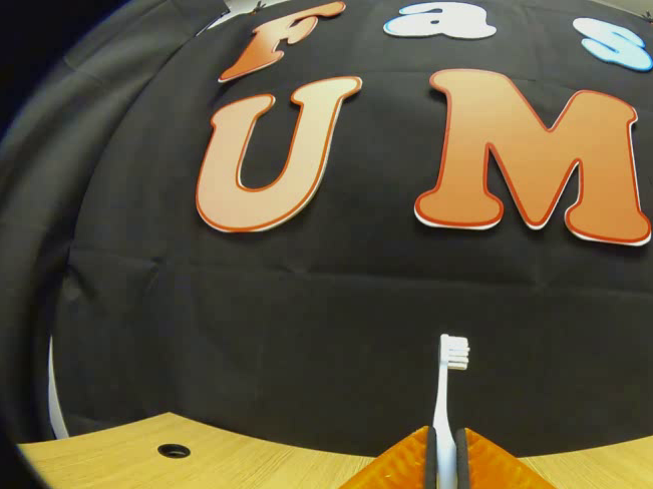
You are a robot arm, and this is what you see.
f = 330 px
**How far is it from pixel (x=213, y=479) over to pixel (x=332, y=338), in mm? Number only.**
324

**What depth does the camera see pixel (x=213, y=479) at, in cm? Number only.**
33.0

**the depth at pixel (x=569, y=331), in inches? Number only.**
14.0

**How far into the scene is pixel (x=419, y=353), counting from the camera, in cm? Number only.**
42.1

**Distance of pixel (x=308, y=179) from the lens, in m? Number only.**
0.518

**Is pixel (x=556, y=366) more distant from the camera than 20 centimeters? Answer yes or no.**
Yes

